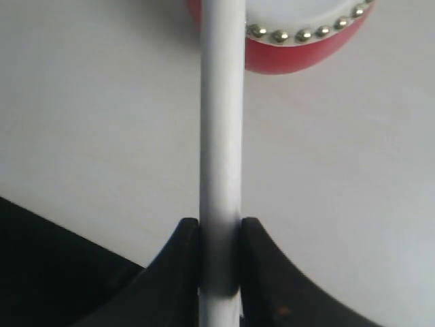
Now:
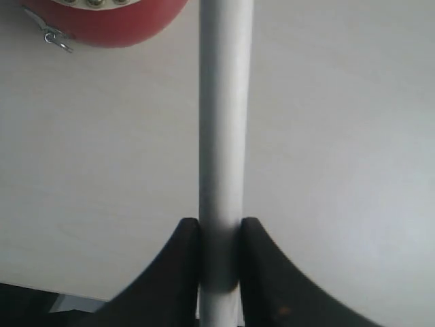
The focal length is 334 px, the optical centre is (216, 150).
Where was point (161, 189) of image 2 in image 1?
[279, 210]
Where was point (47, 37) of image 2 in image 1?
hidden
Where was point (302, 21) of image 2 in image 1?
out of view
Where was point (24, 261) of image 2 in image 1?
[149, 246]
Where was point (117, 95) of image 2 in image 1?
[256, 114]
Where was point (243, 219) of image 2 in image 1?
on the gripper
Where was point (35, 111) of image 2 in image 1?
[185, 118]
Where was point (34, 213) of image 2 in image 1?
[166, 206]
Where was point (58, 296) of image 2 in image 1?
hidden
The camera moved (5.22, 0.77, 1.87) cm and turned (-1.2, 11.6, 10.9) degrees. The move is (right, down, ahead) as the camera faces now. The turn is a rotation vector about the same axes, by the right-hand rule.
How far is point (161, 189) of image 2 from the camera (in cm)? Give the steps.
Same point in image 1: (279, 210)
Lens distortion: small
Corrected for the turn = (279, 210) rotated by (1.2, -11.6, -10.9) degrees = (220, 195)
Shift in x = 220 - 161 = 59 px
Pixels from centre = 220 - 216 = 4 px
Depth = (focal length * move right - pixels from centre * move ahead) / shift = (334 * 5.22 - 4 * 1.87) / 59 = (1743.48 - 7.48) / 59 = 1736 / 59 = 29.4 cm
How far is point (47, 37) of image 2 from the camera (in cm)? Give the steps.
Same point in image 1: hidden, so can't triangulate
Depth ~ 27.3 cm
